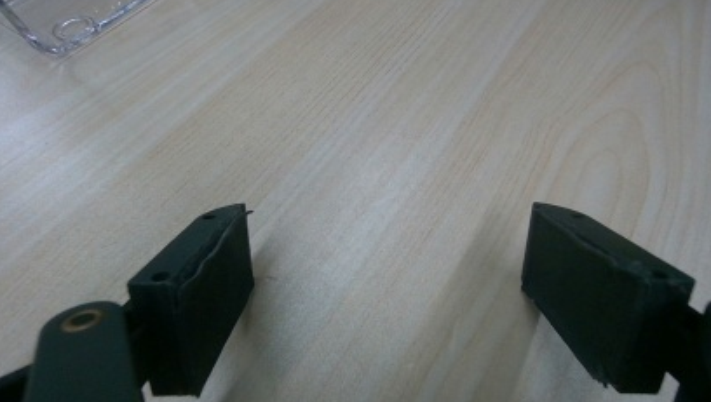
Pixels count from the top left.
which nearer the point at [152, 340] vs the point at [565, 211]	the point at [152, 340]
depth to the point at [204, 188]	12.2 cm
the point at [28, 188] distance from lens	12.2 cm
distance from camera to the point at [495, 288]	10.6 cm
